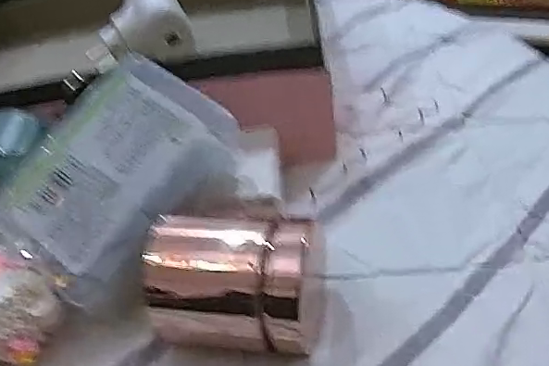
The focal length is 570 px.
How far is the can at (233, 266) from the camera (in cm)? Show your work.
Physical span ≈ 4.1 cm
Edges: (232, 348), (234, 218)
Span in pixels = sqrt((234 - 232)^2 + (348 - 218)^2) = 130 px
Distance = focal length * physical span / span in pixels = 570 * 4.1 / 130 = 18.0 cm
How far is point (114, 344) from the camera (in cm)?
20.2
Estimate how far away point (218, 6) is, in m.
0.440
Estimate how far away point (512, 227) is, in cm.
21.6
